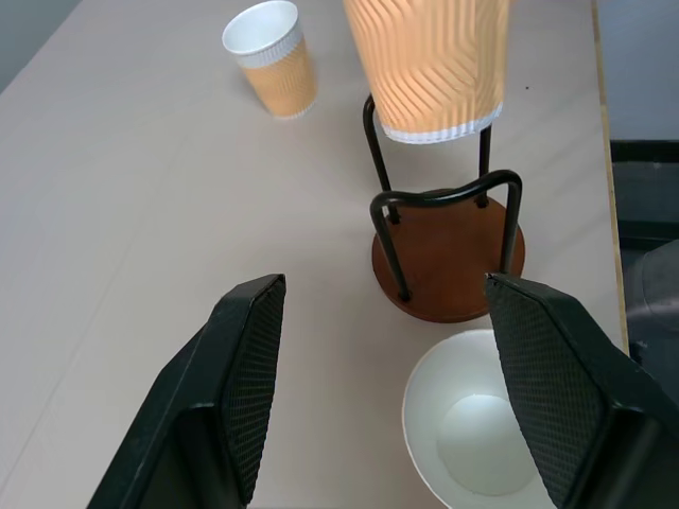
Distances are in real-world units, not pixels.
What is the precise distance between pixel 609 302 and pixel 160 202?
383mm

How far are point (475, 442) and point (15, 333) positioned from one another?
0.40 meters

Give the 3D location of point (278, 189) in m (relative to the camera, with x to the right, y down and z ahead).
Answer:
(-0.055, -0.060, 0.377)

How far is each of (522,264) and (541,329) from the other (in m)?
0.22

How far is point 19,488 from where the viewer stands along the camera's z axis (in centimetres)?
30.4

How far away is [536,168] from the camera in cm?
31.7

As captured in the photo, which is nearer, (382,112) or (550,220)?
(382,112)

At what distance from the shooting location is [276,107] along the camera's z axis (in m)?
0.41

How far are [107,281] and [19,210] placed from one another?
17.9 cm

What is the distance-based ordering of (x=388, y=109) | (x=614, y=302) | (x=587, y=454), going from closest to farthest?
(x=587, y=454)
(x=388, y=109)
(x=614, y=302)

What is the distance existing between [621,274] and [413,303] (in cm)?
13.3

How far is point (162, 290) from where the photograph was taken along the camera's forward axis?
0.35 metres

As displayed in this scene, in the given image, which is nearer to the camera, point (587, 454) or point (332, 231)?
point (587, 454)

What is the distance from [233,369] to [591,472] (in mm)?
57

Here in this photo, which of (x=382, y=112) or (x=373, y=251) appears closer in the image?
(x=382, y=112)

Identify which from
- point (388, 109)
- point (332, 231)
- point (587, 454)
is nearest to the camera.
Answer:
point (587, 454)

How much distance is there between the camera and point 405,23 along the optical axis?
0.477 ft

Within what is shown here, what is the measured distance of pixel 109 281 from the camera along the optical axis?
375 mm

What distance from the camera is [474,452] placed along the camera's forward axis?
0.24m

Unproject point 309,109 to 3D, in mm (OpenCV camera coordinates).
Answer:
(-30, -147, 417)

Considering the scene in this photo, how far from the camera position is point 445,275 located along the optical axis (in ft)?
0.94

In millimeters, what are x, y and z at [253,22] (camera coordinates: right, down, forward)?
(-82, -222, 394)

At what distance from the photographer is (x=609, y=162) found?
30.3 centimetres
